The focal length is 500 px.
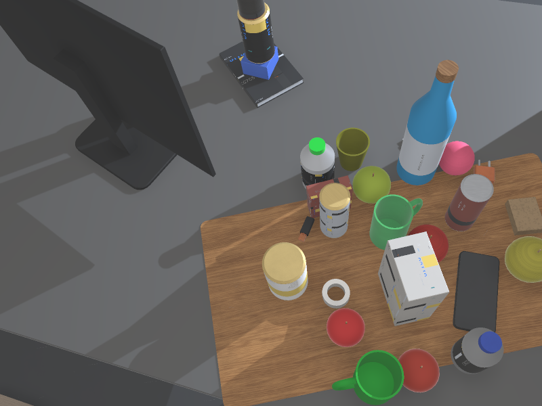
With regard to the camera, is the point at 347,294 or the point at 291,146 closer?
the point at 347,294

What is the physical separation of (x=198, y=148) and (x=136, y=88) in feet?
0.453

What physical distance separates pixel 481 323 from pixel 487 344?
0.458 ft

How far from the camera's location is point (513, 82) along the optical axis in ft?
3.553

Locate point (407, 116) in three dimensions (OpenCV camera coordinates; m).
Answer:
(0.292, -0.186, 1.072)

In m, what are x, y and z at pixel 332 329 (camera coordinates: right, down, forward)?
(0.103, 0.212, 0.839)

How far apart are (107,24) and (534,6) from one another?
0.998m

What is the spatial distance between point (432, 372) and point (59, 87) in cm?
102.7

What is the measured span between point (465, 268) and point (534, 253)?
11.6 centimetres

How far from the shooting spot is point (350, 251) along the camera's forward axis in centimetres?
95.0

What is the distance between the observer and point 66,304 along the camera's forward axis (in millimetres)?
961

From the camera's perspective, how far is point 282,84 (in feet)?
3.686

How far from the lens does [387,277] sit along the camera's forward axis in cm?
84.2

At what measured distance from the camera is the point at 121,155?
1.089 m

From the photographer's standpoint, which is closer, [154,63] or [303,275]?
[154,63]

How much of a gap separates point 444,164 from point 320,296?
0.347 meters

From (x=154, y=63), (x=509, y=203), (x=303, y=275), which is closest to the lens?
(x=154, y=63)

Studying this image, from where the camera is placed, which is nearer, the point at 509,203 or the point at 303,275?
the point at 303,275

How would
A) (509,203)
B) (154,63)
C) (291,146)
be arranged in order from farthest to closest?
(291,146)
(509,203)
(154,63)

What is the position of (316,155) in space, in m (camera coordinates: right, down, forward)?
(0.082, -0.086, 0.915)

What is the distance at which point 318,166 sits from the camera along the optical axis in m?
0.924

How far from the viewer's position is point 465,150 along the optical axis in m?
0.946

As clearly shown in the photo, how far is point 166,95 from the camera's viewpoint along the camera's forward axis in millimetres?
743
